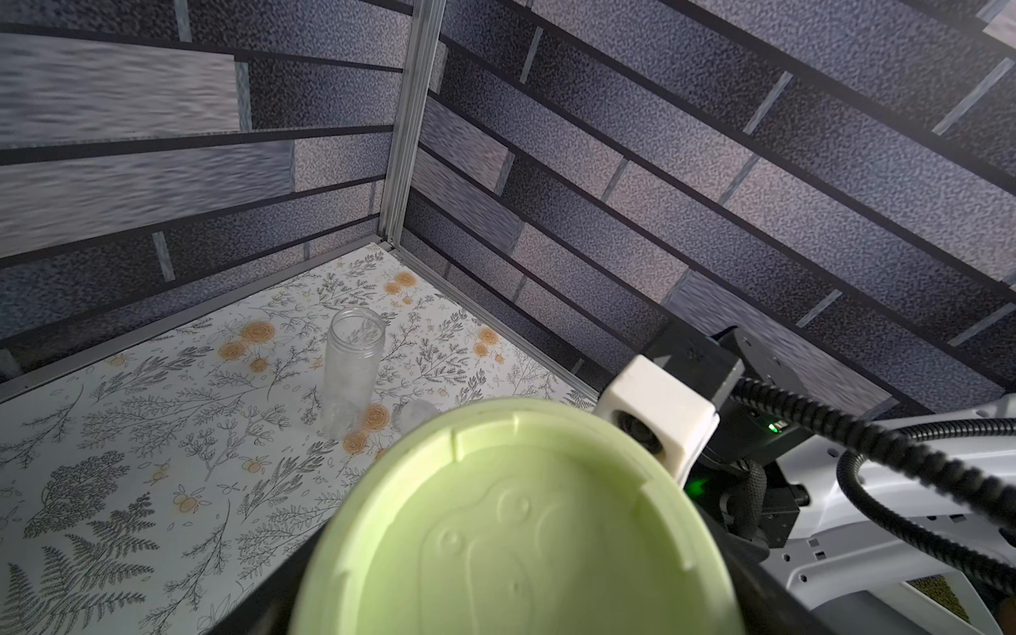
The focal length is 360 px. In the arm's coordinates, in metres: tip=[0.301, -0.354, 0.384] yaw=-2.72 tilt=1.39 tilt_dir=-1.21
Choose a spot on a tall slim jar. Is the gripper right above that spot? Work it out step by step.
Tall slim jar: pixel (354, 369)
Going straight down, the gripper lands at: (513, 517)
Gap right in the image ≈ -0.098 m
Gap up in the image ≈ 0.217 m
Image right, in the arm's axes = (cos(yaw), sin(yaw)) = (cos(-2.72), sin(-2.72)) = (-0.912, -0.409)
Image up, in the arm's axes = (-sin(yaw), cos(yaw)) = (0.409, -0.912)
Move = gap right * image right + gap up * image up = -0.098 * (-0.912, -0.409) + 0.217 * (0.409, -0.912) = (0.178, -0.158) m
Target = tip + move = (0.301, -0.354) + (0.178, -0.158) = (0.479, -0.512) m
Distance to move = sqrt(0.178^2 + (-0.158)^2) = 0.238 m
Lined up (within 0.02 m)? 0.238 >= 0.02, so no
